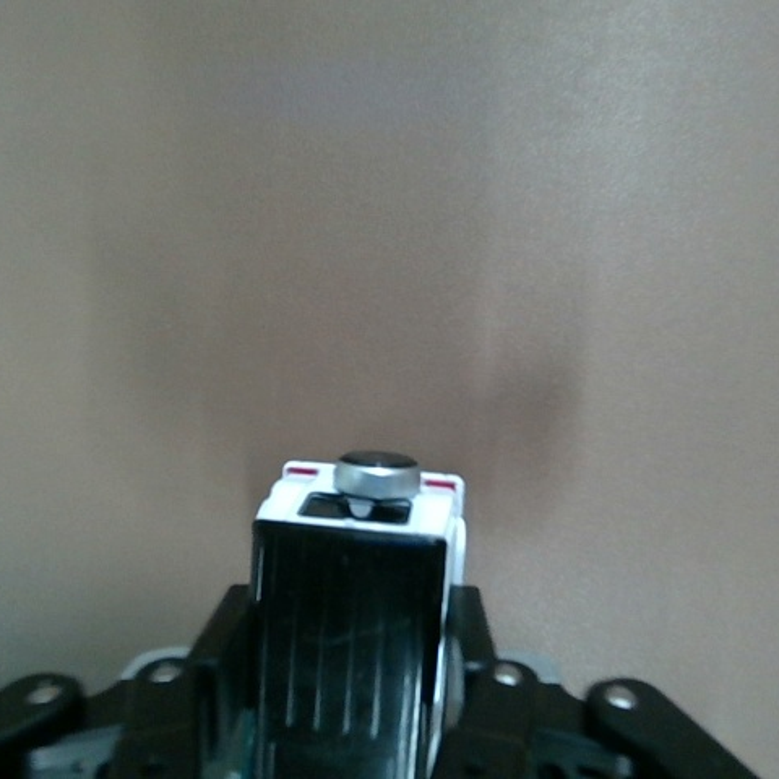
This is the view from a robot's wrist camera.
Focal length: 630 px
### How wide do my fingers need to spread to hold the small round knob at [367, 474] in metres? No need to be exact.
Roughly 0.01 m

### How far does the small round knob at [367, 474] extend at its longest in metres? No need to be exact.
Roughly 0.02 m

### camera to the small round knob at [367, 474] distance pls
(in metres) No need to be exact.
Roughly 0.14 m

